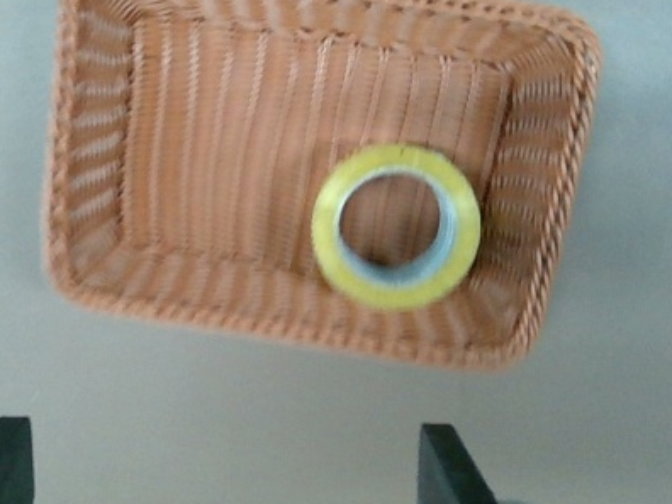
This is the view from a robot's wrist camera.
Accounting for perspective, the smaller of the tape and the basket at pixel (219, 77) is the tape.
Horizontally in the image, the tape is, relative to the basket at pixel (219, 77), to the right.
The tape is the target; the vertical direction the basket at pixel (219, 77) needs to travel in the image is down.
